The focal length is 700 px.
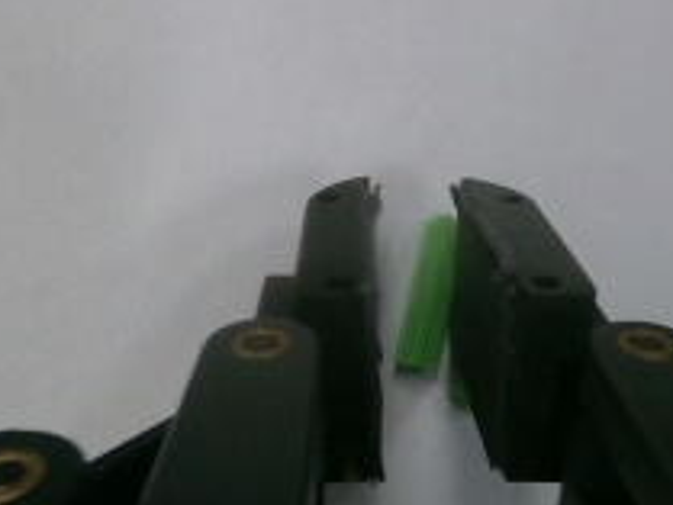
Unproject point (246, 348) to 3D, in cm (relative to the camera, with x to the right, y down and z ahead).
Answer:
(-1.0, 1.1, 7.9)

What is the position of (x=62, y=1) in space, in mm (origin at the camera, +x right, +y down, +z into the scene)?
(-44, -41, 118)

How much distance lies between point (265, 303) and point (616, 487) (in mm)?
48

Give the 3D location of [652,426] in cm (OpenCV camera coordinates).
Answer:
(3.0, 1.6, 6.3)

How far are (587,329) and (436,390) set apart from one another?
0.034 meters

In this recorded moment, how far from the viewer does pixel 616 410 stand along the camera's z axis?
0.068 metres

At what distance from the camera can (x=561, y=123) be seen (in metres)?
0.122

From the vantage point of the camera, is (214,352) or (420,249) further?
(420,249)

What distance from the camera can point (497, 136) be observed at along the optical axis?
120 millimetres

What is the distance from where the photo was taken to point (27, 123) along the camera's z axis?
4.41 inches

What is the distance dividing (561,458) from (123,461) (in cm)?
5.2

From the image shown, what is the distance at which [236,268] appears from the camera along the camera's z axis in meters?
0.110

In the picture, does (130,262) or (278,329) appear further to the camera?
(130,262)

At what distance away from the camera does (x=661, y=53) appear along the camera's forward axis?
12.8 centimetres

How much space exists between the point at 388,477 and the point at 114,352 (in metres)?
0.045

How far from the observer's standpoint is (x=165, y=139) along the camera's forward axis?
0.373 ft

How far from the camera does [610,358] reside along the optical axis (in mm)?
74

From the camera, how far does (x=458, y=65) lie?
0.123 meters

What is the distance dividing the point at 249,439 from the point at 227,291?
47 millimetres

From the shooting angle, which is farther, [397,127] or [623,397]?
[397,127]

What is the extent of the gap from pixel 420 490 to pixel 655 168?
0.070m
